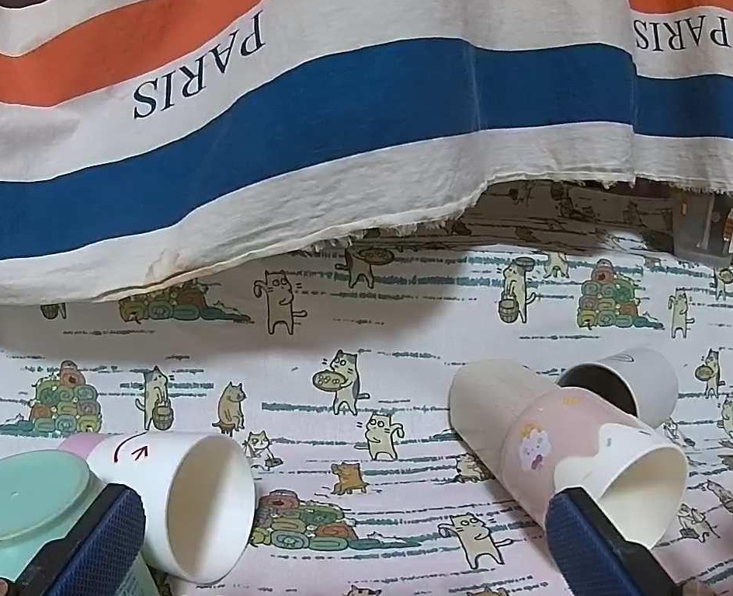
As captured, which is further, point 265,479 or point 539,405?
point 265,479

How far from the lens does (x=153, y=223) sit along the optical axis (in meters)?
0.29

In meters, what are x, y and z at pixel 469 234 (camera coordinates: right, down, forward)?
(0.101, -0.063, 0.460)

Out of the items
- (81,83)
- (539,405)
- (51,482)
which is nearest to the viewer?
(51,482)

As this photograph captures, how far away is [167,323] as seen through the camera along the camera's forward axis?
0.37m

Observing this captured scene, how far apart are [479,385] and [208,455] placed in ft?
0.67

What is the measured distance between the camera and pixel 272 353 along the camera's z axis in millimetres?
378

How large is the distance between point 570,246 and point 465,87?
230 mm

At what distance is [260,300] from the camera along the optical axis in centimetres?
37.6

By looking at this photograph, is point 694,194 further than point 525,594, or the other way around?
point 694,194

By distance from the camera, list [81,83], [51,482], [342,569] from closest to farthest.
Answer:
[51,482]
[342,569]
[81,83]

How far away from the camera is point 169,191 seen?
297mm

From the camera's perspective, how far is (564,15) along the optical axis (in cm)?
30.8

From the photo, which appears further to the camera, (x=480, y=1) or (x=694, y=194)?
(x=694, y=194)

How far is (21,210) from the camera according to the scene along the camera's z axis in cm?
28.3

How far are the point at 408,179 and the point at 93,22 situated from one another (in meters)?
0.29

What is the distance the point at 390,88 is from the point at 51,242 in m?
0.25

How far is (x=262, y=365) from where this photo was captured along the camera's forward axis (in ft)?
1.24

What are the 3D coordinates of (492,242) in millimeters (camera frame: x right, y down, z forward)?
(117, -52, 431)

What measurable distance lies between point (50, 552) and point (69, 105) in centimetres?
36.6

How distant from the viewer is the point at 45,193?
0.29 metres

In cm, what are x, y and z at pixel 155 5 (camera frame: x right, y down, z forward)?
(-16.2, -24.0, 30.3)

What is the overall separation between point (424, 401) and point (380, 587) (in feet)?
0.63
